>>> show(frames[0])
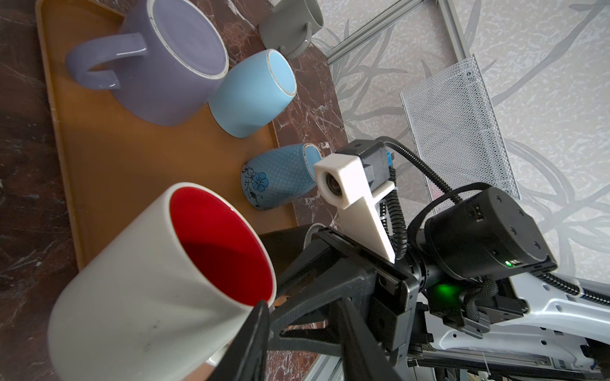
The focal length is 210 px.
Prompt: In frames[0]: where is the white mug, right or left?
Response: Left

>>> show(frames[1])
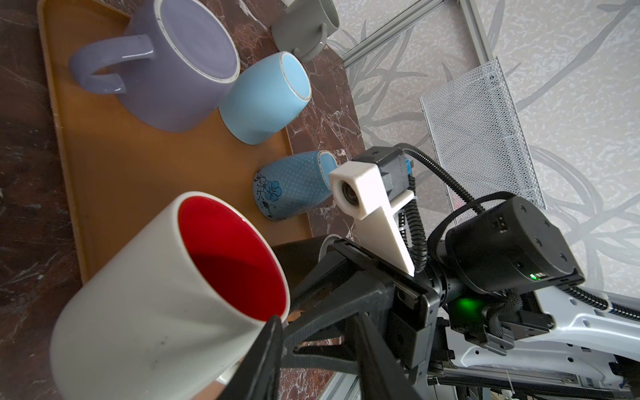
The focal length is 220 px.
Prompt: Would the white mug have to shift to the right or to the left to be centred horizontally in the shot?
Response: Right

